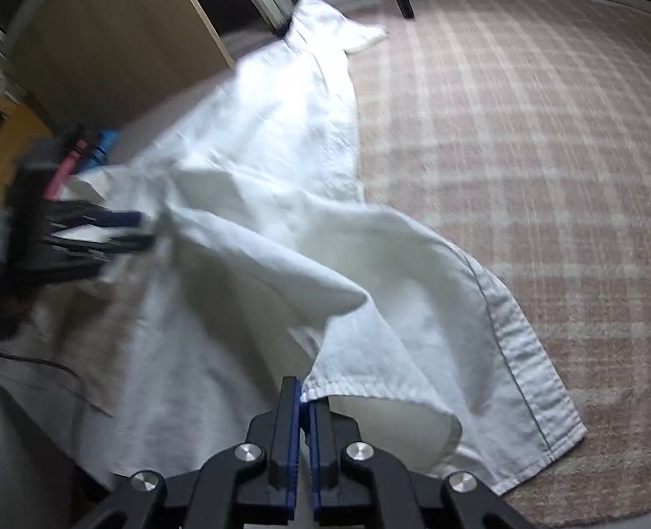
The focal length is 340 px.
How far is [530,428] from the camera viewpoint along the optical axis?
0.14 m

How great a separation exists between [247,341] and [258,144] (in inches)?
8.31

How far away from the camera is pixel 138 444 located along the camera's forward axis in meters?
0.22

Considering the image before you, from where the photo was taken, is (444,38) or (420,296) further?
(444,38)

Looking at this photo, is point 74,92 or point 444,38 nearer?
point 444,38

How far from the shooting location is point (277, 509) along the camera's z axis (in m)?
0.06

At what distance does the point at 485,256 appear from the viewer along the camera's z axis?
195 millimetres

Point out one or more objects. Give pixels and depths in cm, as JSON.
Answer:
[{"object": "rug", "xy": [547, 154], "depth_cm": 20.9}, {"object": "white shirt", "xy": [281, 262], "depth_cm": 18.7}]

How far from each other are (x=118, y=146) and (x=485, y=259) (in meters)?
0.67

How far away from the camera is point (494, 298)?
17.7 cm

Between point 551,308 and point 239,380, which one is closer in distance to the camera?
point 551,308

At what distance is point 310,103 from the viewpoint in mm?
341

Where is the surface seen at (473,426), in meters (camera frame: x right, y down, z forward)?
(0.081, 0.083, 0.151)

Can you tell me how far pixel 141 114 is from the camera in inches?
23.31

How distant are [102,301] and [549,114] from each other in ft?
1.63

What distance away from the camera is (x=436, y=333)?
7.25 inches

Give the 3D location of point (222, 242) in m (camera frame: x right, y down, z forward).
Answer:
(-0.068, -0.015, 0.215)

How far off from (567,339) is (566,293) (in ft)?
0.10
